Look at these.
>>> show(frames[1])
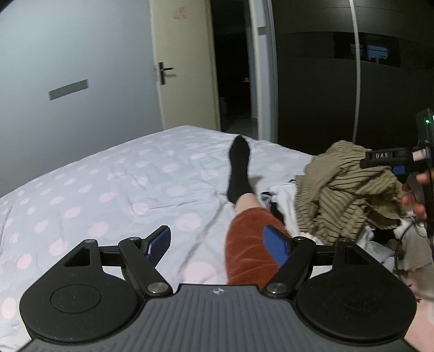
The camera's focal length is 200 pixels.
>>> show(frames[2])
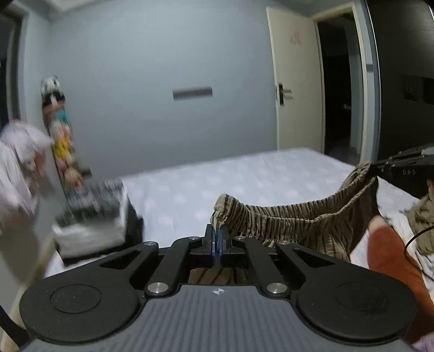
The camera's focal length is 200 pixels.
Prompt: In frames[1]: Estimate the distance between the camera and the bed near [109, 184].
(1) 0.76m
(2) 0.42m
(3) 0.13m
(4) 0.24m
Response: (1)

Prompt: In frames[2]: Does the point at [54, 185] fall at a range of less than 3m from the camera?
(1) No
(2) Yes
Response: (2)

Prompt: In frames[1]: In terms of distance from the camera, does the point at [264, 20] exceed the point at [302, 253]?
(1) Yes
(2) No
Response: (1)

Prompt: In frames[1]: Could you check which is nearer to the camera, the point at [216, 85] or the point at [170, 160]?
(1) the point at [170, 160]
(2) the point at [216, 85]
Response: (1)

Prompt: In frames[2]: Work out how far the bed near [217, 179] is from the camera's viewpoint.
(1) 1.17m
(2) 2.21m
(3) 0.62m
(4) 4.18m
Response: (1)

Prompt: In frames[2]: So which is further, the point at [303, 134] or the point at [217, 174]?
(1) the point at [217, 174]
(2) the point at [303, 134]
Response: (2)

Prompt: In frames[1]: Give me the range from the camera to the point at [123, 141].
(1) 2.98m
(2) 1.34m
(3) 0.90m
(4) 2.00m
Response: (4)

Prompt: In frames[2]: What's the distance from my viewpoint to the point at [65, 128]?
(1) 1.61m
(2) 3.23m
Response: (1)

